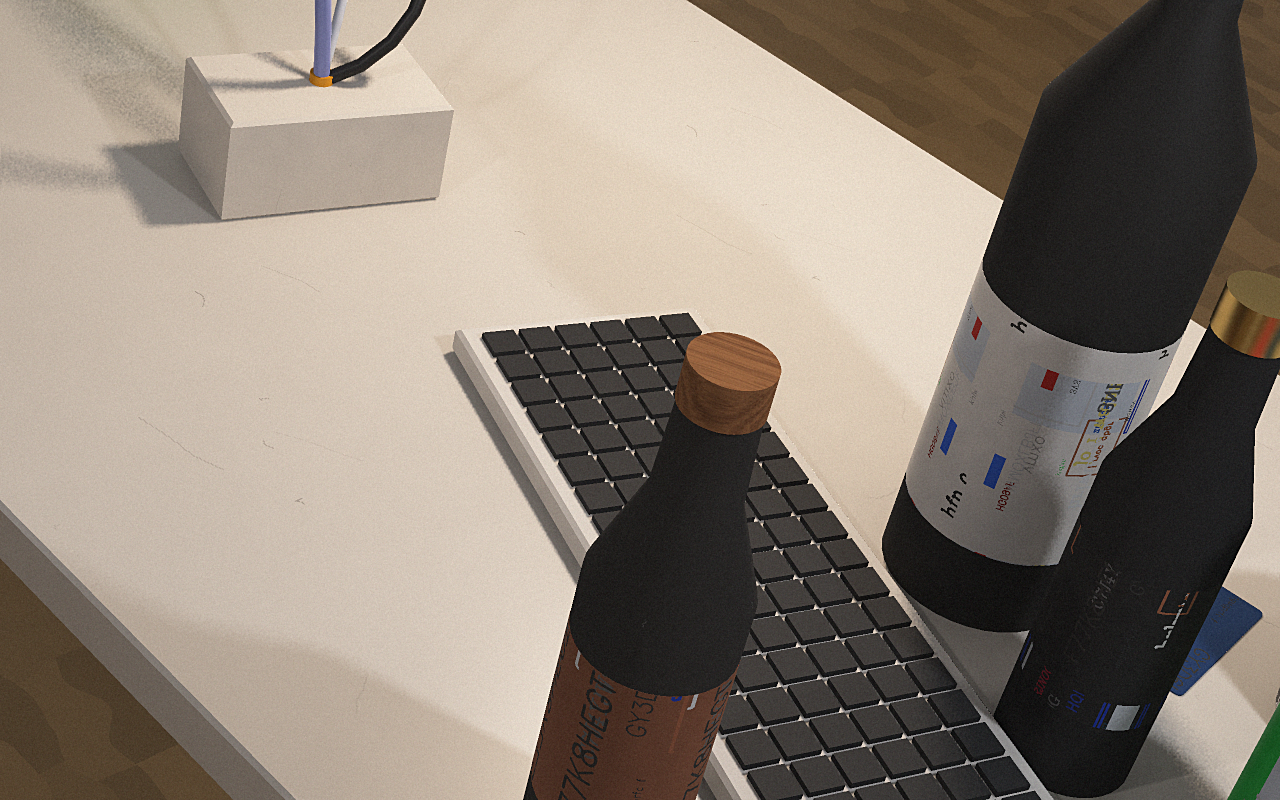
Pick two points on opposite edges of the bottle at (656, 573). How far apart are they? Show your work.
True size ≈ 5.8 cm
Endpoints: (585, 555), (757, 599)
Size in the image = sqrt((757 - 585)^2 + (599 - 555)^2) = 178 px
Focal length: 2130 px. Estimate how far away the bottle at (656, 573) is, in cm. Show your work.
Distance from the camera = focal length * true size / size in the image = 2130 * 5.8 / 178 = 69.4 cm
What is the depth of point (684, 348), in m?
1.034
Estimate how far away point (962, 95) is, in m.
3.169
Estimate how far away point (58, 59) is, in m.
1.161
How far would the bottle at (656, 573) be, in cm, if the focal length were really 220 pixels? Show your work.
Distance from the camera = focal length * true size / size in the image = 220 * 5.8 / 178 = 7.2 cm
